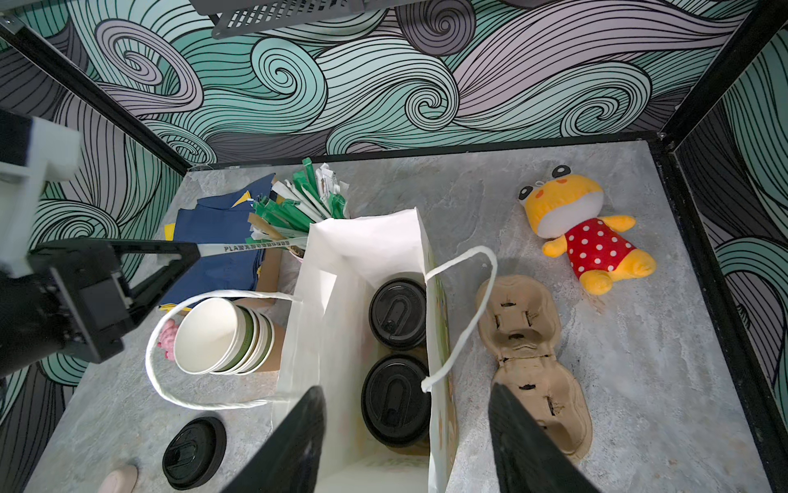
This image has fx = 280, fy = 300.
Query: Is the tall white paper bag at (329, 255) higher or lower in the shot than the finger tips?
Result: Higher.
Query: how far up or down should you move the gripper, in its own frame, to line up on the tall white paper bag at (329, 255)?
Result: Down by 2.2in.
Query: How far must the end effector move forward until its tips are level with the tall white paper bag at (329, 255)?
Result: ~7.8in.
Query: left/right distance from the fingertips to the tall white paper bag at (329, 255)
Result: Left by 3.1in.
